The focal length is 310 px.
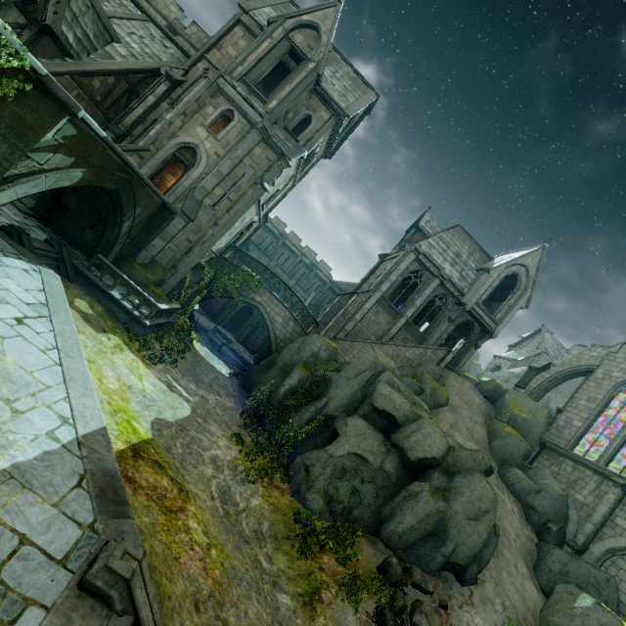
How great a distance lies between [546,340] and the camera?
58969 millimetres

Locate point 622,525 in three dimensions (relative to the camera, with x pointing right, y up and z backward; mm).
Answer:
(16459, -11310, -16641)

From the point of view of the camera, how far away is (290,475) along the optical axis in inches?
566

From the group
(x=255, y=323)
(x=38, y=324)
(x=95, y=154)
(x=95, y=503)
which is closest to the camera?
(x=95, y=503)

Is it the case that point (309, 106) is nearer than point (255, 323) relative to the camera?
Yes

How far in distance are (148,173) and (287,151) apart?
27.9 ft

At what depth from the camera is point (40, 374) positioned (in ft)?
22.5

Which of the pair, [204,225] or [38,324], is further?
[204,225]

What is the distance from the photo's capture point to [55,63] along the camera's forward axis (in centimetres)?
1544

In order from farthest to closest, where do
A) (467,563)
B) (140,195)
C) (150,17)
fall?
(150,17) → (140,195) → (467,563)

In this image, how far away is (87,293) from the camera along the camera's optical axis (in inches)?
558

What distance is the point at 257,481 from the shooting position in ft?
42.0

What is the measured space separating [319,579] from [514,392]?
69.7 ft

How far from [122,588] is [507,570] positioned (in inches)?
615

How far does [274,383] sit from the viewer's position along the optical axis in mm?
20984

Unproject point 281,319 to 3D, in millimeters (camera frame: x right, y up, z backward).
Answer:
(-2426, -485, -23891)

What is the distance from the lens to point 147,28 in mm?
21406

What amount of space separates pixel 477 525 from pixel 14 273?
18501 millimetres

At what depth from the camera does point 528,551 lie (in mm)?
15828

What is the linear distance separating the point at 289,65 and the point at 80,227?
17.4 m

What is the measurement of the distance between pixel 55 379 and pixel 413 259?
26.4m

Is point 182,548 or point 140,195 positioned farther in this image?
point 140,195

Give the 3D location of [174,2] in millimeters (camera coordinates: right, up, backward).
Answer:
(-9728, 21828, -22000)
